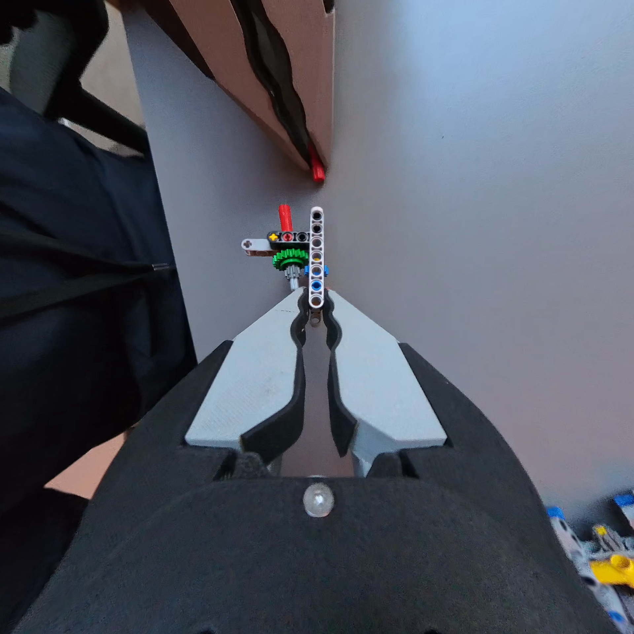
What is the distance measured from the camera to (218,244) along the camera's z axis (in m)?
0.226

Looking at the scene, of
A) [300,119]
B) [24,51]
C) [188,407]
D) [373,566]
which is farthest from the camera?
[24,51]

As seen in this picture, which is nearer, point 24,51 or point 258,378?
point 258,378

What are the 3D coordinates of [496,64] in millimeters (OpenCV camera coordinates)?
(82, -116, 122)

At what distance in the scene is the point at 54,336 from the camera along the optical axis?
0.228 m

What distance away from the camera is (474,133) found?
0.427 ft

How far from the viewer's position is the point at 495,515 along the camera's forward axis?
0.051 meters

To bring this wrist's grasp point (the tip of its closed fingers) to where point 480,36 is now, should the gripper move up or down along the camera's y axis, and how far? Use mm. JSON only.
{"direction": "up", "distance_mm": 115}

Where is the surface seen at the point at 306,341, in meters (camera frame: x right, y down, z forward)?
(-0.008, 0.018, 0.200)

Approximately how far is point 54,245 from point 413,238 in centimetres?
28.6

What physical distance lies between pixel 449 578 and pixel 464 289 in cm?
13.2

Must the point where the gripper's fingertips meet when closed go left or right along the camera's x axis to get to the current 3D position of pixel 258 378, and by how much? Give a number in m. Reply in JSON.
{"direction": "left", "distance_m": 0.017}

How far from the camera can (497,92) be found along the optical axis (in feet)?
0.405

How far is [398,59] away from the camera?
140 millimetres

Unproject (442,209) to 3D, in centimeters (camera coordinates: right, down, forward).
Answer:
(6.7, -5.7, 14.3)

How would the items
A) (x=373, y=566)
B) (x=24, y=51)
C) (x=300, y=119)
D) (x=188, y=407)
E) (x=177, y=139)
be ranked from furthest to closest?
1. (x=24, y=51)
2. (x=177, y=139)
3. (x=300, y=119)
4. (x=188, y=407)
5. (x=373, y=566)

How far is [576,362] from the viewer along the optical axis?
12.7 centimetres

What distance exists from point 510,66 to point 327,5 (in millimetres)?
85

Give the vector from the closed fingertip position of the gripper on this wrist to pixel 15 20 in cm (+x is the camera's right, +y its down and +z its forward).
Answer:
(-27.7, -25.9, 9.2)

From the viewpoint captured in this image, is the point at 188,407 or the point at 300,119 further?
the point at 300,119

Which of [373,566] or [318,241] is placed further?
[318,241]

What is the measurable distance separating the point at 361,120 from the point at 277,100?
0.162ft

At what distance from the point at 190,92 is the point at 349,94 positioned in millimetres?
139

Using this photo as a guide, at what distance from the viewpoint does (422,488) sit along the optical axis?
52 mm

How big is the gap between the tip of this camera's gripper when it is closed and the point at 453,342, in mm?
84

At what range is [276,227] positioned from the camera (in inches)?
7.66

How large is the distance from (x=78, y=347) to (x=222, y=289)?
0.483 ft
